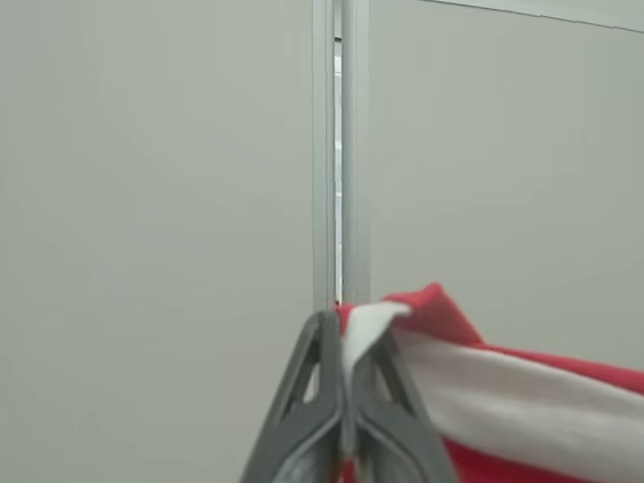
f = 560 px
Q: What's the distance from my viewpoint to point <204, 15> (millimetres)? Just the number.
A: 646
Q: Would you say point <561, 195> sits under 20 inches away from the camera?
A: no
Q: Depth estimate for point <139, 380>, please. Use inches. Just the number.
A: 22.2
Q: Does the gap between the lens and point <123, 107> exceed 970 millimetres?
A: no
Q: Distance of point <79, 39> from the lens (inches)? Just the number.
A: 24.2
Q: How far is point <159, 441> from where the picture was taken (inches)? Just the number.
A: 21.9
